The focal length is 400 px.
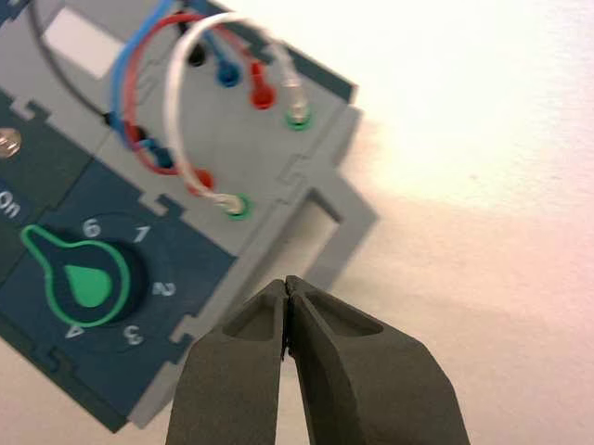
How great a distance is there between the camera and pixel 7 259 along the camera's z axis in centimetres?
20.3

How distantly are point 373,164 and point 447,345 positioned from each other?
134 millimetres

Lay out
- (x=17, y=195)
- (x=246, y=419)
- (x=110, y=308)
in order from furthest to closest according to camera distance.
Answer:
(x=17, y=195) → (x=110, y=308) → (x=246, y=419)

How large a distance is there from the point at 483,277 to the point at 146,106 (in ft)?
0.795

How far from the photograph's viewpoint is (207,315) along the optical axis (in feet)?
0.646

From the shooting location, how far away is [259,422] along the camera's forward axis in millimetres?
69

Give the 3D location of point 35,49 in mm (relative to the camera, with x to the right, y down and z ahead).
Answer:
(-153, -102, 216)

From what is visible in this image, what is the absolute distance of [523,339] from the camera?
274 millimetres

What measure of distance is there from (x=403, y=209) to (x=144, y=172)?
17.7 cm

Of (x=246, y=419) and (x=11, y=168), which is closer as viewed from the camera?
(x=246, y=419)

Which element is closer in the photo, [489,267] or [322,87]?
[322,87]

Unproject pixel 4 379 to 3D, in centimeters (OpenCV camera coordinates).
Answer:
(-22.4, 12.1, 28.2)

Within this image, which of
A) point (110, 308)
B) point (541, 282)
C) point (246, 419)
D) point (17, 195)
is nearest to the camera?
point (246, 419)

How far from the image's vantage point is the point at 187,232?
0.202 meters

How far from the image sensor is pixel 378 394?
72mm

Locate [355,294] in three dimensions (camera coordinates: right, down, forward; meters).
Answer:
(0.040, 0.050, 0.281)

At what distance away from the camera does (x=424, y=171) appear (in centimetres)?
28.9

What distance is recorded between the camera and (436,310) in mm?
278

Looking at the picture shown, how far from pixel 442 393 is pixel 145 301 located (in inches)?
6.44

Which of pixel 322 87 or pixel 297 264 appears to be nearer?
pixel 322 87

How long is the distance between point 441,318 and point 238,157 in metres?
0.178

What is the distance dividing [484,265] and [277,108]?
0.180m

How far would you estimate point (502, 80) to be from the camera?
0.293m
